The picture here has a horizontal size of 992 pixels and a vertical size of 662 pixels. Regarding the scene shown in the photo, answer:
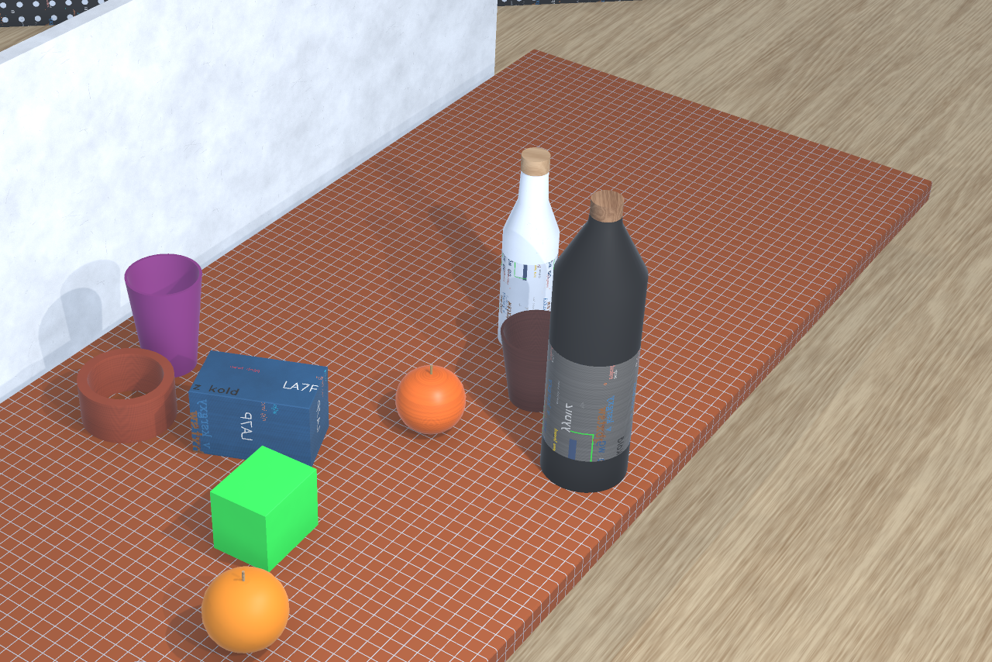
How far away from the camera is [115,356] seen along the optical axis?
1.78 m

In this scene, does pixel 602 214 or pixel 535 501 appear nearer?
pixel 602 214

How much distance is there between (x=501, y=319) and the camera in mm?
1892

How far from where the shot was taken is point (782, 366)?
2949 millimetres

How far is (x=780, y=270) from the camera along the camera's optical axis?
80.69 inches

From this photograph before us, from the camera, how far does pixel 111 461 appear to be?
5.650 ft

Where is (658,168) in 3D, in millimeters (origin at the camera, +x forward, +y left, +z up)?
(2231, -208, 208)

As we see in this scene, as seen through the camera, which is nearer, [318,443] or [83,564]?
[83,564]

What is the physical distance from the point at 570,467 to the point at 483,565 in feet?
0.46

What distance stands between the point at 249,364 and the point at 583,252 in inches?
14.72

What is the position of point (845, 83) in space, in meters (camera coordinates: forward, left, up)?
(3.803, -0.764, 0.541)

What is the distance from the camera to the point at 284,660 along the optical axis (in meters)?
1.52

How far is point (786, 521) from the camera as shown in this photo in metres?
2.63

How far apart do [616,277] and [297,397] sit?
0.34 meters

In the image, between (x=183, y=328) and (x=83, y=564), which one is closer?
(x=83, y=564)

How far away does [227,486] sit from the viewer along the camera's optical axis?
1593 mm

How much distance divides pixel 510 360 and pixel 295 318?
28.4 centimetres
